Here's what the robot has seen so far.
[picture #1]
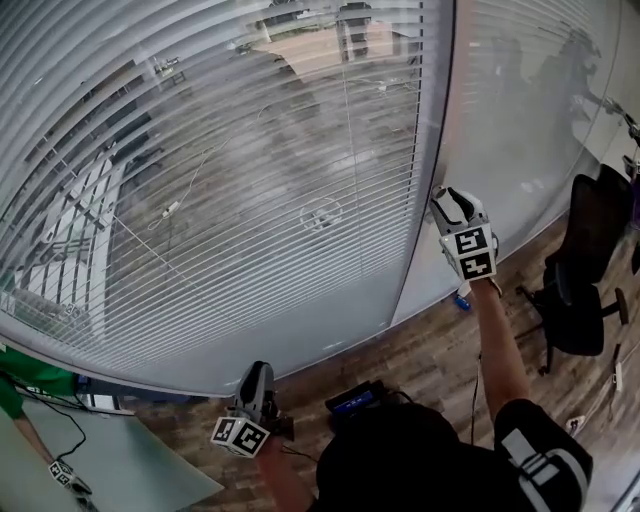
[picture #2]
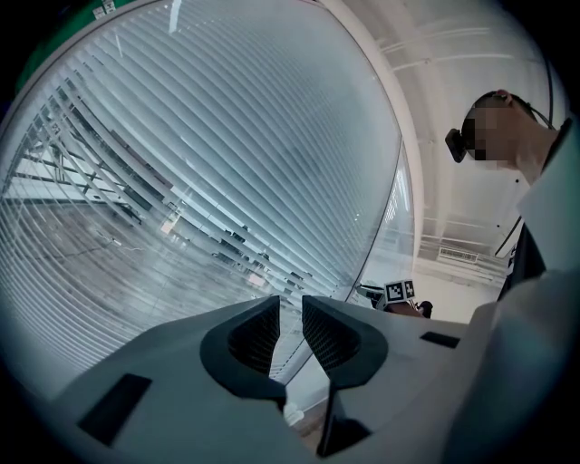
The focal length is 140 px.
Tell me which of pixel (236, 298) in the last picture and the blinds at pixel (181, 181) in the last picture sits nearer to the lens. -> The closer one is the blinds at pixel (181, 181) in the last picture.
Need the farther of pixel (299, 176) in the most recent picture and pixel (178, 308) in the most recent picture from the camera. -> Pixel (299, 176) in the most recent picture, by depth.
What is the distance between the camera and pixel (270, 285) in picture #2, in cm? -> The camera is 28 cm from pixel (270, 285) in picture #2.
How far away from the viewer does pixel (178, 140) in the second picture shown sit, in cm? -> Close to 15 cm.
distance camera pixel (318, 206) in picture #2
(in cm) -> 32 cm from the camera.
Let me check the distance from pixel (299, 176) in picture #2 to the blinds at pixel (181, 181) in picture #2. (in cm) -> It's about 22 cm.
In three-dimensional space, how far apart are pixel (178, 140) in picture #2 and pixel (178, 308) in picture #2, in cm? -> Around 27 cm, point to point.
